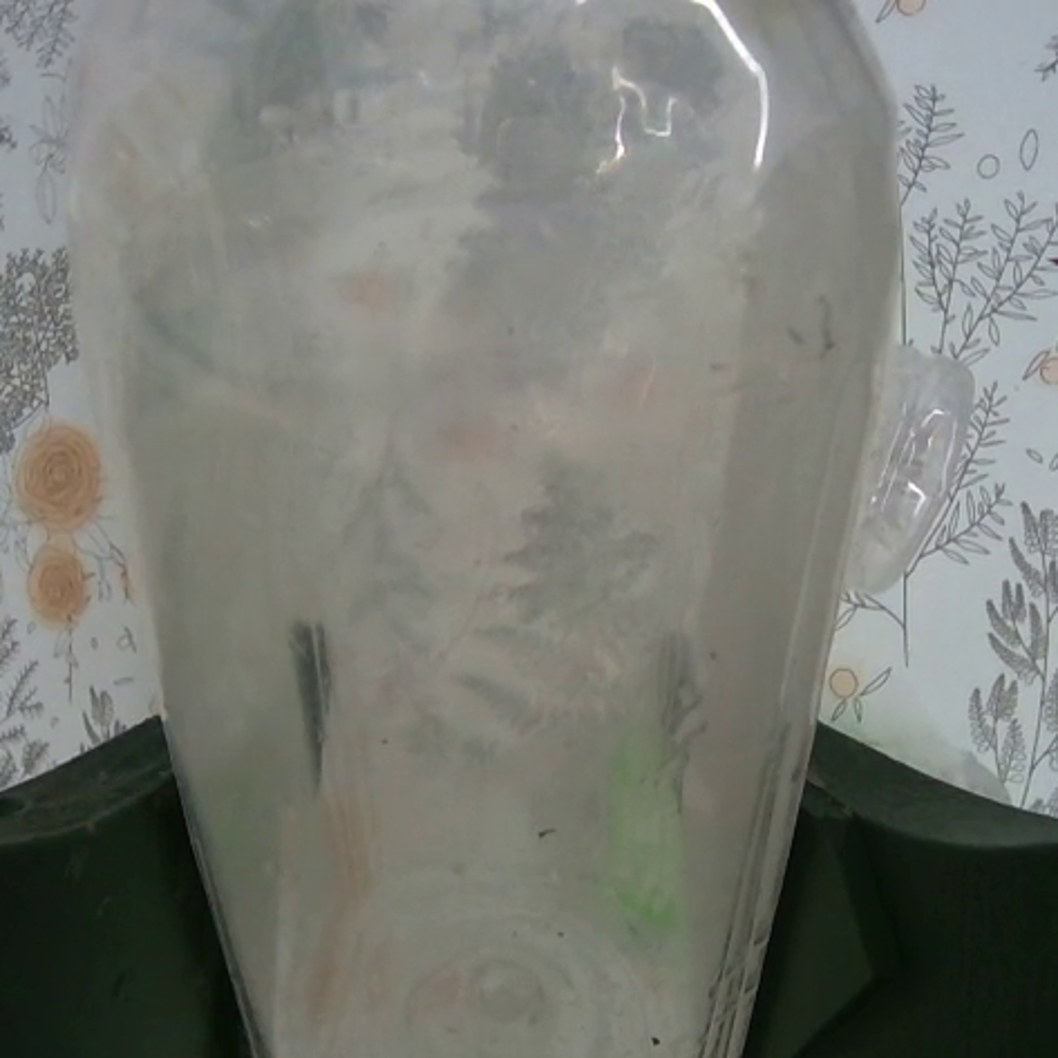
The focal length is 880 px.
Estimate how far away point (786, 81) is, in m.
0.268
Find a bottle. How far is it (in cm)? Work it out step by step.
Location: (486, 303)
Opposite edges: (139, 536), (895, 536)
Span in the image = 895 - 139 = 756 px
True span: about 26.5 cm
Distance from the camera = focal length * true span / span in the image = 880 * 26.5 / 756 = 30.8 cm
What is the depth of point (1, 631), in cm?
34.4
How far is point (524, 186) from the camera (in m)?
0.299
